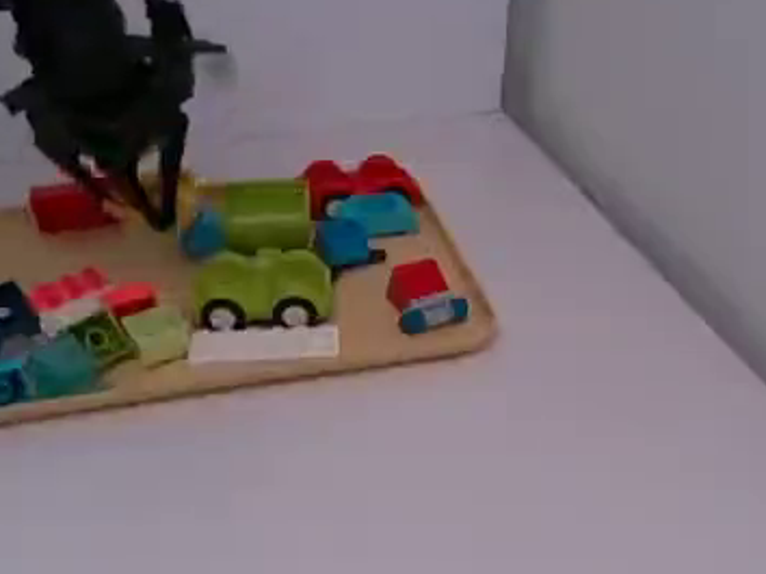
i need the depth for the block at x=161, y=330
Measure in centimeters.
Somewhere near 53.9 cm.
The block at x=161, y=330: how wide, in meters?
Looks like 0.035 m.
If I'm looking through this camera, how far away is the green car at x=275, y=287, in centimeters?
It's about 57.3 cm away.
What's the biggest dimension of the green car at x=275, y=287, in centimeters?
Maybe 9.1 cm.
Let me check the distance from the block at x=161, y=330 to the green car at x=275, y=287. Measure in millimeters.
~81 mm
